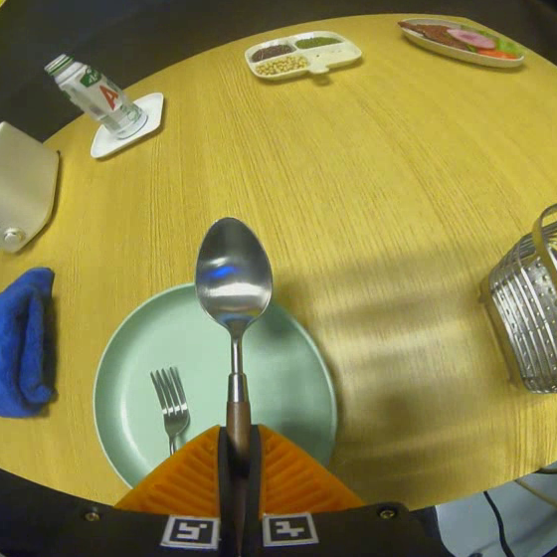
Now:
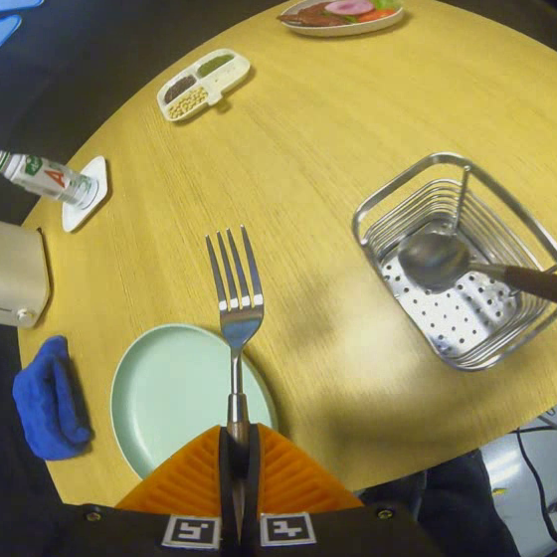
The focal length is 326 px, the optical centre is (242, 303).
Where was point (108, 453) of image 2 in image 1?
[71, 424]
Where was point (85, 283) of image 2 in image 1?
[97, 218]
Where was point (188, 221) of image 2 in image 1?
[259, 177]
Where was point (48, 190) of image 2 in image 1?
[94, 107]
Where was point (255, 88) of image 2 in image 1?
[361, 74]
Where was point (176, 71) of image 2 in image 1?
[274, 36]
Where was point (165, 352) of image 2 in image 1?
[184, 318]
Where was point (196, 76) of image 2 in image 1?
[295, 46]
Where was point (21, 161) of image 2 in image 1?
[80, 70]
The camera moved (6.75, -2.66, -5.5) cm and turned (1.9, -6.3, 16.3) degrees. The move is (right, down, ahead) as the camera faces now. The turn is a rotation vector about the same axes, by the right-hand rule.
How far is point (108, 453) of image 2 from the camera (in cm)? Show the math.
Match in image 1: (71, 424)
Lens distortion: too large to triangulate
Depth ≈ 35.0 cm
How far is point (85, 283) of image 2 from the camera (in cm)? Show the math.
Match in image 1: (97, 218)
Lens distortion: too large to triangulate
Depth ≈ 44.3 cm
